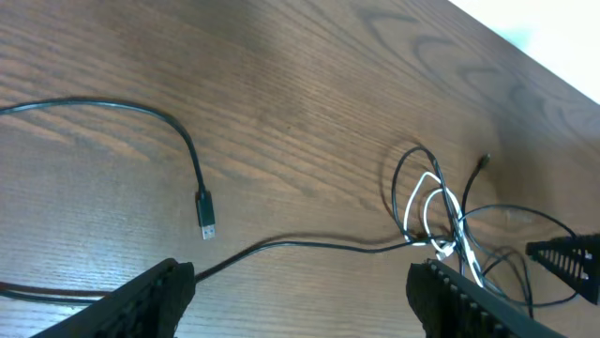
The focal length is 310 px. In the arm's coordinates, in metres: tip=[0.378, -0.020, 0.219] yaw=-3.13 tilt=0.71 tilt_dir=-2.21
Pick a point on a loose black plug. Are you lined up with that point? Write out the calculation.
Loose black plug: at (207, 216)
Where the gripper would land, going straight down: (192, 222)
Offset right in the picture ≈ 0.013 m
Offset up in the picture ≈ 0.007 m
Picture right, in the arm's axes = (cos(yaw), sin(yaw)) = (cos(-3.13), sin(-3.13)) = (-1.000, -0.012)
Picture up, in the arm's axes = (-sin(yaw), cos(yaw)) = (0.012, -1.000)
Move = offset right × picture right + offset up × picture up = 0.013 × (-1.000, -0.012) + 0.007 × (0.012, -1.000) = (-0.013, -0.007) m
New position = tip + move = (0.378, -0.020) + (-0.013, -0.007) = (0.365, -0.027) m
Distance to move = √((-0.013)² + (-0.007)²) = 0.015 m
Lined up (within 0.02 m)? 0.015 < 0.02, so yes
